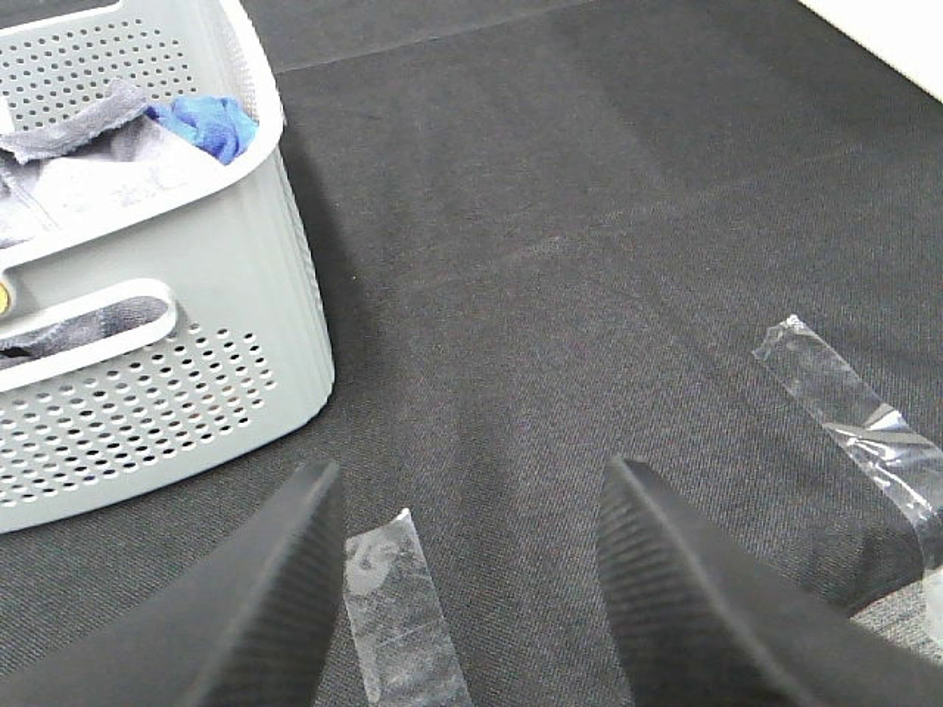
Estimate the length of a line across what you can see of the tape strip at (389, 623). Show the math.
Real size ≈ 4.4 cm
Opposite edges: (354, 635), (439, 608)
Apparent size = sqrt((439 - 354)^2 + (635 - 608)^2) = 89 px
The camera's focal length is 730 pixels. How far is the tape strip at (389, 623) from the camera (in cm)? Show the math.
Depth = focal length * real size / apparent size = 730 * 4.4 / 89 = 36.1 cm
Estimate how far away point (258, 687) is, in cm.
7.5
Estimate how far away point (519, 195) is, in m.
0.576
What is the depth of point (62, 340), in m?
0.343
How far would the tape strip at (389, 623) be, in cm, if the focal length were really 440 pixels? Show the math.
Depth = focal length * real size / apparent size = 440 * 4.4 / 89 = 21.8 cm
